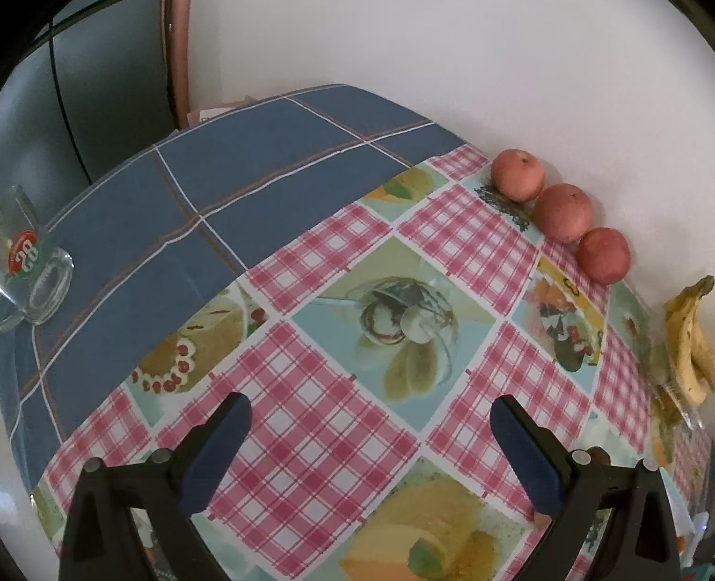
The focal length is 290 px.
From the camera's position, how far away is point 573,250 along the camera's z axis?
300 millimetres

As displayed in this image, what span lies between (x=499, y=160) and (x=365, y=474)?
0.354m

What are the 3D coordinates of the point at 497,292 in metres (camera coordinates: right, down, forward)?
(0.120, 0.001, 0.226)

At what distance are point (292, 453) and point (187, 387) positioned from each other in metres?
0.078

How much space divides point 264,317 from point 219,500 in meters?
0.123

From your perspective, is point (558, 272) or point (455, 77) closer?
point (558, 272)

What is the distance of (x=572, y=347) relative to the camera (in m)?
0.208

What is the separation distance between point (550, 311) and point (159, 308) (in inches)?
12.95

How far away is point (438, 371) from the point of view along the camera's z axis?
0.184 metres

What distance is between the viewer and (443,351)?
0.632 ft

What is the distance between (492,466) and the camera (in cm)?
15.2

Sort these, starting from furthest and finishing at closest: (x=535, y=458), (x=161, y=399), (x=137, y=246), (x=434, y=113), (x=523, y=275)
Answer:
(x=434, y=113), (x=523, y=275), (x=137, y=246), (x=161, y=399), (x=535, y=458)

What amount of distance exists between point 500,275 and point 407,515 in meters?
0.207

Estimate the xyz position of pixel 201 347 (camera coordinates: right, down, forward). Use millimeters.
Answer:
(-103, 36, 166)

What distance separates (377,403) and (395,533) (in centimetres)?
8.6

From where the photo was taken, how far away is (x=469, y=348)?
197mm

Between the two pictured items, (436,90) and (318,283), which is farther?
(436,90)

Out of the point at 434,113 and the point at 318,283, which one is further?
the point at 434,113

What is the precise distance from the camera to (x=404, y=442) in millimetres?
156

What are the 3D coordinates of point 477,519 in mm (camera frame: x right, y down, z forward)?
(77, 148, 130)

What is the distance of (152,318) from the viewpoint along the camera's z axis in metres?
0.169

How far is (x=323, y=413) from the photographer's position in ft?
0.522

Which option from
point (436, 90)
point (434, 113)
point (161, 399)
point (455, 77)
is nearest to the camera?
point (161, 399)
